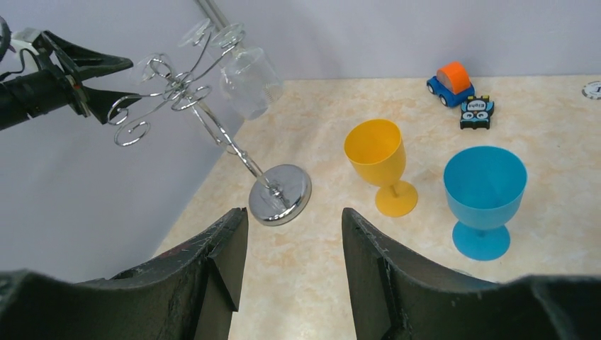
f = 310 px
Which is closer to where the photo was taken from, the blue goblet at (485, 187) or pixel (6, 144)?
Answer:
the blue goblet at (485, 187)
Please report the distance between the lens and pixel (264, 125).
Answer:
854 mm
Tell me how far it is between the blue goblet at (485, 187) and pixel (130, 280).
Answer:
420 mm
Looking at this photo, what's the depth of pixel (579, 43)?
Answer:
500 mm
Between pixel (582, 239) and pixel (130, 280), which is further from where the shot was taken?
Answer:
pixel (582, 239)
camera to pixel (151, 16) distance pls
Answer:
711 mm
